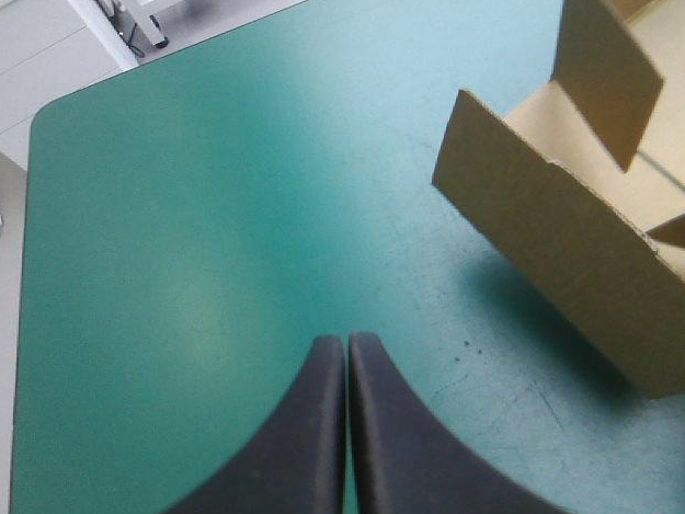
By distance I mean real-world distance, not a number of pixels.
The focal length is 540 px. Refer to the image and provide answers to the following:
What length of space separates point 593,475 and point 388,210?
0.24 meters

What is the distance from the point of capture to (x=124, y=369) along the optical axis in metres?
0.46

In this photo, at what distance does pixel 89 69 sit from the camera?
4.734 ft

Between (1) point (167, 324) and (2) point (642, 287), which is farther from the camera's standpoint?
(1) point (167, 324)

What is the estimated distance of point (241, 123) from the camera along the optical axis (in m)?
0.56

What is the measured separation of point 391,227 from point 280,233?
0.10 meters

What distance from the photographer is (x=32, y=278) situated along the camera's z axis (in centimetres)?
53.1

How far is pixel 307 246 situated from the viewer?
47.3 centimetres

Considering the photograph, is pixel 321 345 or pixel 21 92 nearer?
pixel 321 345

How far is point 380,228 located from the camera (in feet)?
1.52

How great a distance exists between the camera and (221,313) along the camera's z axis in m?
0.46

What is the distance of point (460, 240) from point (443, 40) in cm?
23.3

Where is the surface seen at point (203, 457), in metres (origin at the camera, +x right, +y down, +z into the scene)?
(-0.103, 0.149, 0.413)

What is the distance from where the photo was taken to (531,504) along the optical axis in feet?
0.20

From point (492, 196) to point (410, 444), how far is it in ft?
0.92

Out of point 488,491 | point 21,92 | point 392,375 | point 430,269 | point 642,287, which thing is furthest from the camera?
point 21,92

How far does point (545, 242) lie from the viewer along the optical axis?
1.055 ft

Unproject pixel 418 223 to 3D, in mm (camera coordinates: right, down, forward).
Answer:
(64, -29, 455)

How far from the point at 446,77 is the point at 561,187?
273mm

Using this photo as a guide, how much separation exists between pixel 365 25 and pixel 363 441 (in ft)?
1.87

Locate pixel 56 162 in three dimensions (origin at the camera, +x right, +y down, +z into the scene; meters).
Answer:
(-0.317, -0.105, 0.599)

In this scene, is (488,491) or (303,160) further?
(303,160)

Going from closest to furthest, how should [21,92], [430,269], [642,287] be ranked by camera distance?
1. [642,287]
2. [430,269]
3. [21,92]
